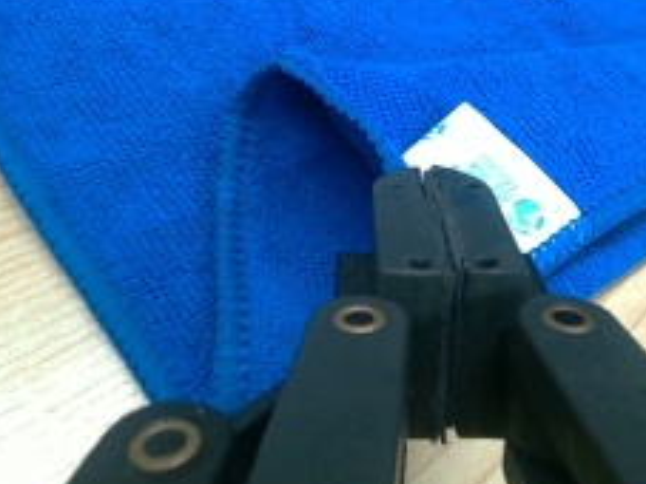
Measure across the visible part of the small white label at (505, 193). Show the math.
Real span ≈ 3.3 cm
Edge pixels: (433, 129), (552, 235)
Span in pixels = √((552 - 433)² + (235 - 129)²) = 159 px
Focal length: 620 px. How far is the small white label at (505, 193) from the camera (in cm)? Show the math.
Distance = focal length × real span / span in pixels = 620 × 3.3 / 159 = 12.9 cm
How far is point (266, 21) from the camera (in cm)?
16.5
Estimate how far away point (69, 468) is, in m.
0.107
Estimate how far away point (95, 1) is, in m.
0.153
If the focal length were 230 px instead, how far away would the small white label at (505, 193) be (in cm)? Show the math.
Distance = focal length × real span / span in pixels = 230 × 3.3 / 159 = 4.8 cm
